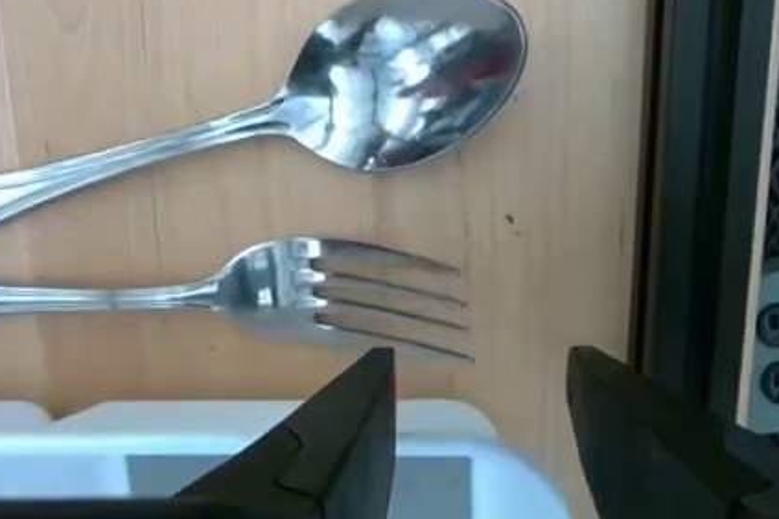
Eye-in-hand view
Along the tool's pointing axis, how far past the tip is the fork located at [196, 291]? 0.044 metres.
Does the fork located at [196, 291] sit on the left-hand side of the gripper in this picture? Yes.
